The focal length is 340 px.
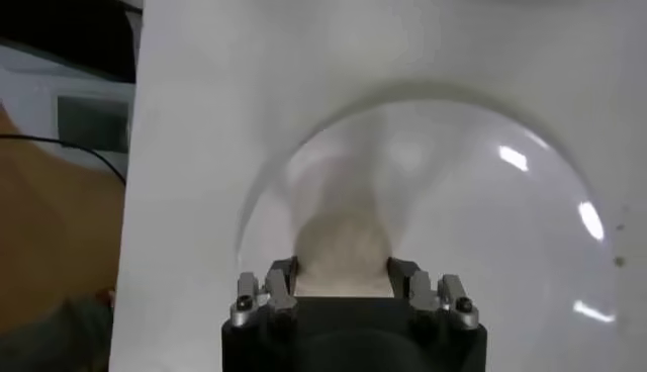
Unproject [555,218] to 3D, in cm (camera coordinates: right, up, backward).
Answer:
(19.6, -2.5, -28.6)

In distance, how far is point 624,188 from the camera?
0.972ft

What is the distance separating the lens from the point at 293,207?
276mm

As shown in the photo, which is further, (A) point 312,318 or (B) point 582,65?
(B) point 582,65

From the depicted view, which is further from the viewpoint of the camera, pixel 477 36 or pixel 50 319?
pixel 50 319

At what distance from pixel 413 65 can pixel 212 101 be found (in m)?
0.18

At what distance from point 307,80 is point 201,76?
92mm

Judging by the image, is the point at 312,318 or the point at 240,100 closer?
the point at 312,318

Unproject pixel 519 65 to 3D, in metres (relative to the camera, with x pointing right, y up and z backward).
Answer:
(0.170, 0.110, -0.295)

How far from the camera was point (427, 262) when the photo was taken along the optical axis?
292 mm

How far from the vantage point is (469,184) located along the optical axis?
0.948 feet

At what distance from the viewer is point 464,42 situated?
294mm

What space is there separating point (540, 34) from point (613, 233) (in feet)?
0.62

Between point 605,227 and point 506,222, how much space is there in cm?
9.2

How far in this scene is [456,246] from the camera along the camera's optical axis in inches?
11.50

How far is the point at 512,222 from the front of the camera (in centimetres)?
29.0

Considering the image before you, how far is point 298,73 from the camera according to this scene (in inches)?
11.47

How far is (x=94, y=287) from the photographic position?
1.02m

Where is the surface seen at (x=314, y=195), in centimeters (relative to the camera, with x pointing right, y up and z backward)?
(-1.0, -0.5, -27.8)

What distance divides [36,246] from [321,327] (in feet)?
4.00

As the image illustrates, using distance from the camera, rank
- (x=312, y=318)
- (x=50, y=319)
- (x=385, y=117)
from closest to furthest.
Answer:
(x=312, y=318) → (x=385, y=117) → (x=50, y=319)

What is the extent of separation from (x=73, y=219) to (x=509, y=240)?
116.3cm

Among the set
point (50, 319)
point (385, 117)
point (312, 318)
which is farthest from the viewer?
point (50, 319)
